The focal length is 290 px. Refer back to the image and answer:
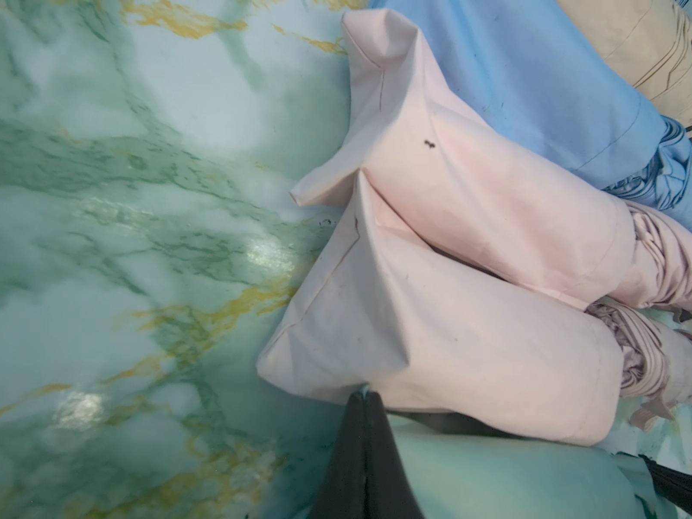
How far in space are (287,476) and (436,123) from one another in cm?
13.5

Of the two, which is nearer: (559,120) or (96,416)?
(96,416)

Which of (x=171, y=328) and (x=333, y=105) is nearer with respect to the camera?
(x=171, y=328)

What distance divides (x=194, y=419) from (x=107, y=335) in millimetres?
39

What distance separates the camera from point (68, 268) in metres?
0.091

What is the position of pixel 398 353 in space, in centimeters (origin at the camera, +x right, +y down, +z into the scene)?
(1.6, 2.6, 8.8)

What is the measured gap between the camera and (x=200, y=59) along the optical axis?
0.340 ft

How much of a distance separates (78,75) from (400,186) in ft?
0.345

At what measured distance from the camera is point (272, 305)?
116 mm

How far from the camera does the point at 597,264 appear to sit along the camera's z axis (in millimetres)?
140

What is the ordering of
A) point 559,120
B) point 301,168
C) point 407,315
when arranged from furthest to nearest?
point 559,120, point 301,168, point 407,315

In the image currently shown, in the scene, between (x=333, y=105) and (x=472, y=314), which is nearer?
(x=472, y=314)

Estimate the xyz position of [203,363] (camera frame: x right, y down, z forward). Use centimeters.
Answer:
(-5.0, 3.4, 10.7)

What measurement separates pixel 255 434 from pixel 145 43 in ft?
0.444

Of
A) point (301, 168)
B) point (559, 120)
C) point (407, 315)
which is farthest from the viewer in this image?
point (559, 120)

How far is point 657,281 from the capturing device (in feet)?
0.546

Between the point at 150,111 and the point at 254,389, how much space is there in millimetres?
99

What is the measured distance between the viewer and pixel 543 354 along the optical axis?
0.376ft

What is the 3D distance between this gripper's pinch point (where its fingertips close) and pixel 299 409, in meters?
0.034

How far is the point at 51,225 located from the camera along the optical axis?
0.089 metres

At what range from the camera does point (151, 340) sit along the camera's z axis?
0.328 ft

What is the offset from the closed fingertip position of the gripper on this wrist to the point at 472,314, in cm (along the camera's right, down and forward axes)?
(4.0, -2.8, 0.3)

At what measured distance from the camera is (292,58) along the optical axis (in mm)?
116

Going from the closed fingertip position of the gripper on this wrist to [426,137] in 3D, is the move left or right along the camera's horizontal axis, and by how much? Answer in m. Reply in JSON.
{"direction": "right", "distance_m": 0.020}

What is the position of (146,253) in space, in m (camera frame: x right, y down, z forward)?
(-0.066, -0.002, 0.099)

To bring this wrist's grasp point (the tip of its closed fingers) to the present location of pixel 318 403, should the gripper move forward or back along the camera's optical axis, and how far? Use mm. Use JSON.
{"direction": "forward", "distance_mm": 27}

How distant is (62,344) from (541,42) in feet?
0.673
